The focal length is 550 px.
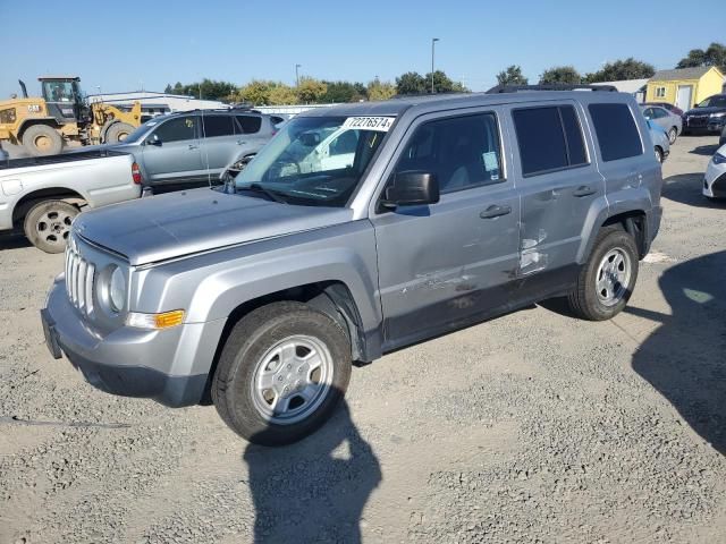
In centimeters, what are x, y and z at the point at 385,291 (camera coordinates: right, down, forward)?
(14, 12, 338)

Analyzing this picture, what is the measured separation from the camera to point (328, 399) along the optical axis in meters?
3.34

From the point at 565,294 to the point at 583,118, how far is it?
143 cm

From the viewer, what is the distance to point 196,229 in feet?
9.93

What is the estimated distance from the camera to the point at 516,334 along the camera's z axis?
185 inches

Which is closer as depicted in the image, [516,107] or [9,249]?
[516,107]

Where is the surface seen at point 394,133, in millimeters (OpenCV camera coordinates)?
(195, -870, 3434)

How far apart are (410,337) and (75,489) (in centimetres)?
209

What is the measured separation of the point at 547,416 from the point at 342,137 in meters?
2.26

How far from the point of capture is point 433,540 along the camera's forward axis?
252 centimetres

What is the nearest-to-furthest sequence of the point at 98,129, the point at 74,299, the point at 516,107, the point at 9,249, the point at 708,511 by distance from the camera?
the point at 708,511
the point at 74,299
the point at 516,107
the point at 9,249
the point at 98,129

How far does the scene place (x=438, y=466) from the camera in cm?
302

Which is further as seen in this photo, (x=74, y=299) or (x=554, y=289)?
(x=554, y=289)

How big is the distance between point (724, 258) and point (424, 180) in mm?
5241

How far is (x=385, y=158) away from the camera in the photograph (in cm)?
337

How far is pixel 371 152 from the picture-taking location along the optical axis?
3.45 m

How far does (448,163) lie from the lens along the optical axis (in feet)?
12.1

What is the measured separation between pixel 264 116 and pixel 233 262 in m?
10.2

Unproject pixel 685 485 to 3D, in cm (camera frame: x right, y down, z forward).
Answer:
(165, 110, 281)

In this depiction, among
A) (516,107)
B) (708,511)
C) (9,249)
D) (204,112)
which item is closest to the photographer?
(708,511)

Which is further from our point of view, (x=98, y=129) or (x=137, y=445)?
(x=98, y=129)

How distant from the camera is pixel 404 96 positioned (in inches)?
181

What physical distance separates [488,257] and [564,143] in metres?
1.24
